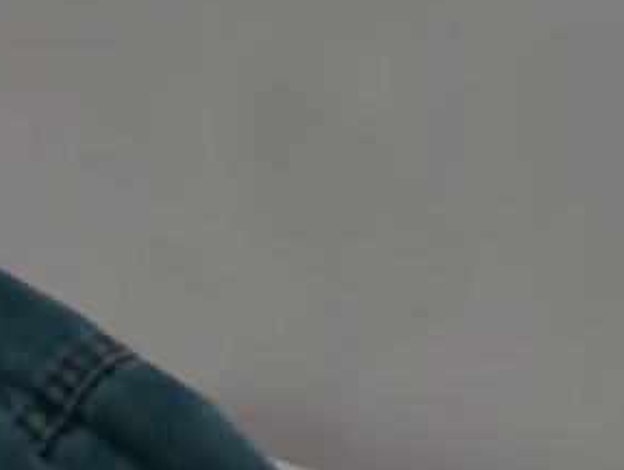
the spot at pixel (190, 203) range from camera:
467 mm.
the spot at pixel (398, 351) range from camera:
442 mm.
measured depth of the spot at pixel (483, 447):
435 mm.
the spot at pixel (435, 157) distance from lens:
412 mm.
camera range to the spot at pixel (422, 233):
423 mm.
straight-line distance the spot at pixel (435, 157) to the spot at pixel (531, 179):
32 mm.
